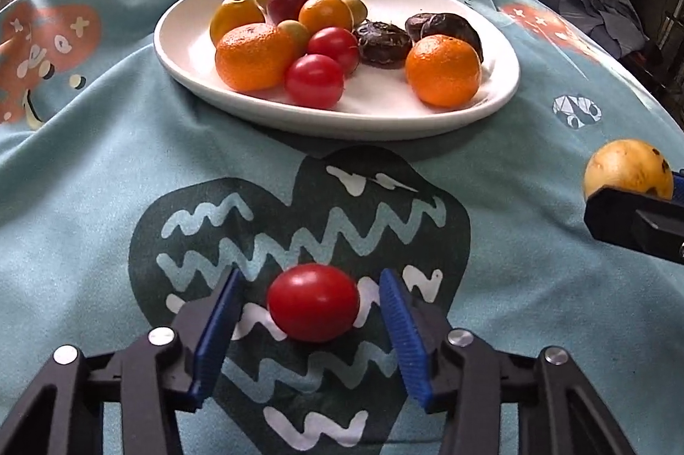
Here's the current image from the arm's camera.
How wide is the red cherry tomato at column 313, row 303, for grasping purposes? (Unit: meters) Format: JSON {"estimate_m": 0.031}
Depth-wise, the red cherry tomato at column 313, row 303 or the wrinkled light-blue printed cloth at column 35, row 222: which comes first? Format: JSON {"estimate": "red cherry tomato"}
